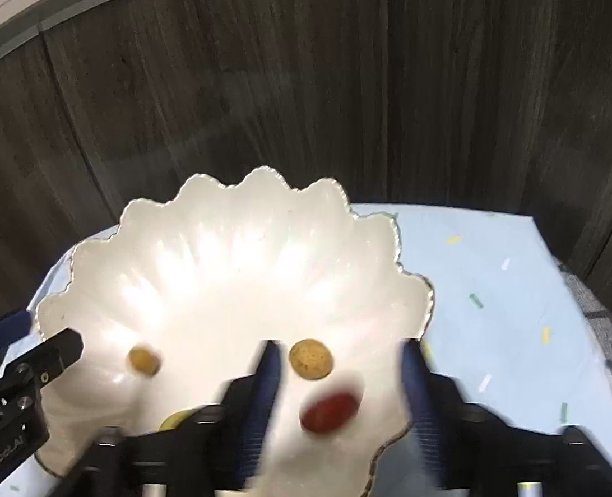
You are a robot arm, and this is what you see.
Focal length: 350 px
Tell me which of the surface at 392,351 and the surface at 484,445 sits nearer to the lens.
the surface at 484,445

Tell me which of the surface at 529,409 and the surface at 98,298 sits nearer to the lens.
the surface at 529,409

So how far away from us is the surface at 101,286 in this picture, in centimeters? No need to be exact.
26 centimeters

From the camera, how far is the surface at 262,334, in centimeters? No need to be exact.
25 centimeters

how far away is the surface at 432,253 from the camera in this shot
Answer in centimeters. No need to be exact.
29 centimeters

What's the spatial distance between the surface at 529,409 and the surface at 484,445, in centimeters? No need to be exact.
17 centimeters

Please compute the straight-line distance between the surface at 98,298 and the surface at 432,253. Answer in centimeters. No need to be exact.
29 centimeters

